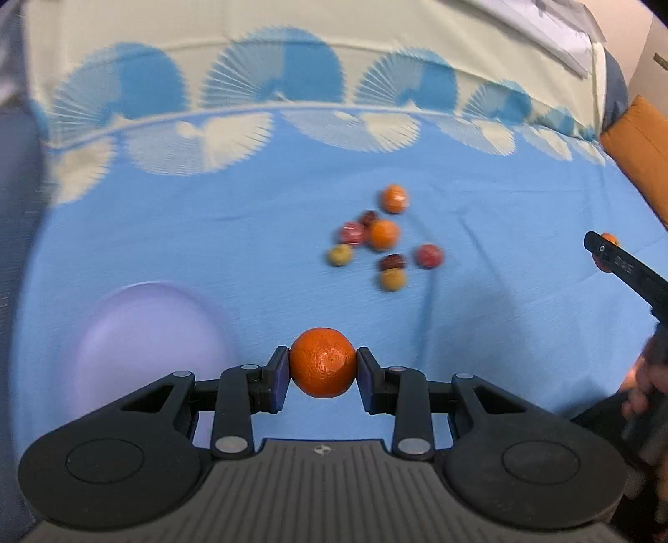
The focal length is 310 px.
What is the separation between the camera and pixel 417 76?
555mm

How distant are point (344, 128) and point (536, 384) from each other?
1.702 feet

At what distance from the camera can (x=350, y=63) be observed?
1.656ft

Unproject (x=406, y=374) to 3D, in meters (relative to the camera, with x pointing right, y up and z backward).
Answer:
(0.027, -0.033, -0.100)

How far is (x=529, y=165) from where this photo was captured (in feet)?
1.872

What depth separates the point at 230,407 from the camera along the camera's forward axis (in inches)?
2.95

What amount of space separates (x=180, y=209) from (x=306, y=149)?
22.8cm

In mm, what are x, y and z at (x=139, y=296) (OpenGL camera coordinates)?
(-201, -19, -293)

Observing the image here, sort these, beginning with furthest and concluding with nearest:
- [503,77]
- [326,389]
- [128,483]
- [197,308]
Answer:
1. [503,77]
2. [197,308]
3. [326,389]
4. [128,483]

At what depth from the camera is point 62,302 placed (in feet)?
0.943

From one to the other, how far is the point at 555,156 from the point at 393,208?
63.7cm

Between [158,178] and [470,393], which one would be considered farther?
[158,178]

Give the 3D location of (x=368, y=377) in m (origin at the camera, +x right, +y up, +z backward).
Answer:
(0.016, -0.037, -0.111)

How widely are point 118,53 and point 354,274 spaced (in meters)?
0.543

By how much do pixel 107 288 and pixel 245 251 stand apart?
18.2 cm

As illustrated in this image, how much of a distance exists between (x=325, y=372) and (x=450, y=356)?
0.228m

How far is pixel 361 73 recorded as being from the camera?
0.526 metres

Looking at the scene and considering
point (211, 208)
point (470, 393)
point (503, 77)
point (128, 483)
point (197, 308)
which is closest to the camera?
point (128, 483)

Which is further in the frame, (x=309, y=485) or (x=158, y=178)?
(x=158, y=178)

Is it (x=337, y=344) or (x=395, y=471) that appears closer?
(x=395, y=471)

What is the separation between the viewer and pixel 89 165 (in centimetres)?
42.0

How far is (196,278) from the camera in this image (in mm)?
336

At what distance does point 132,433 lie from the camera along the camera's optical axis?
55 millimetres
